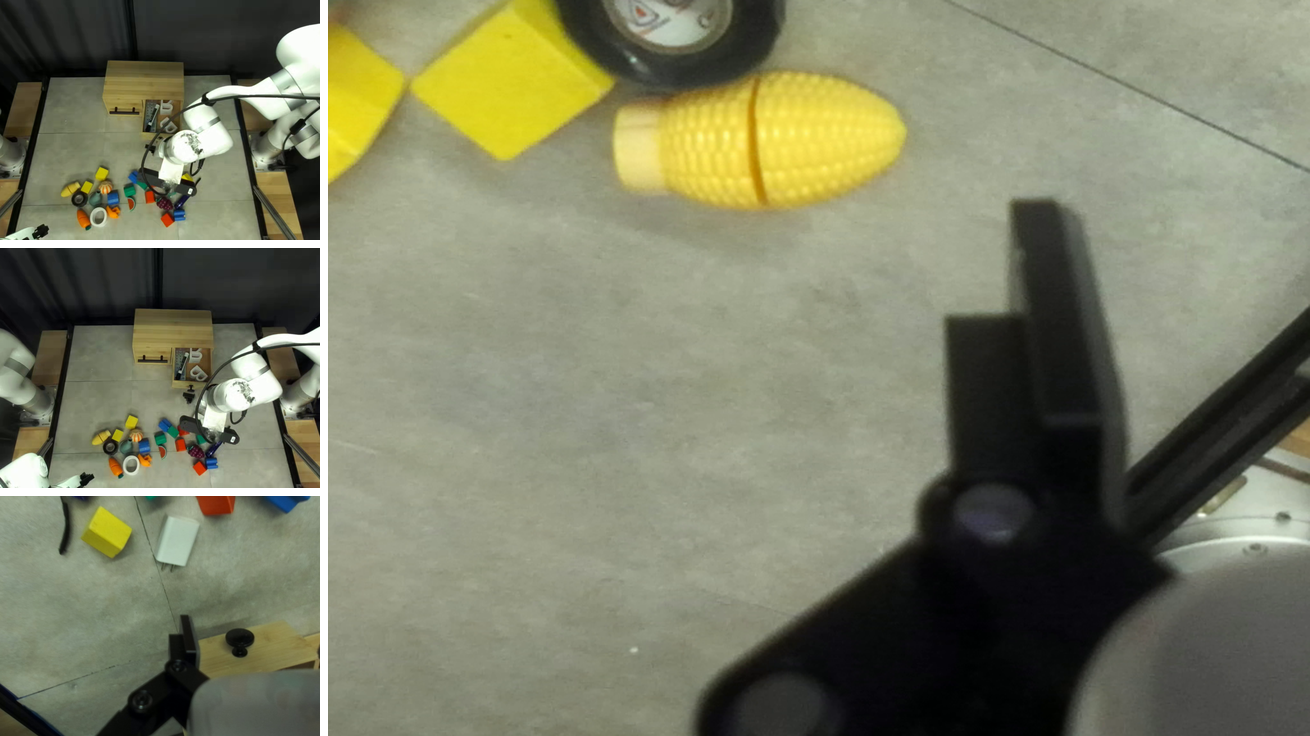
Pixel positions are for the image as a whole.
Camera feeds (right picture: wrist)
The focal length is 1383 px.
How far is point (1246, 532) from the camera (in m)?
0.53
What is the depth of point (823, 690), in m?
0.10
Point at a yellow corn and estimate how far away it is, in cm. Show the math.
Pixel: (763, 141)
Endpoints: (611, 144), (906, 135)
Span in the image = sqrt((906 - 611)**2 + (144 - 135)**2) = 295 px
True span ~ 7.9 cm
Depth = focal length * true span / span in the image = 1383 * 7.9 / 295 = 37.0 cm
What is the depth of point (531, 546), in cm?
55.3
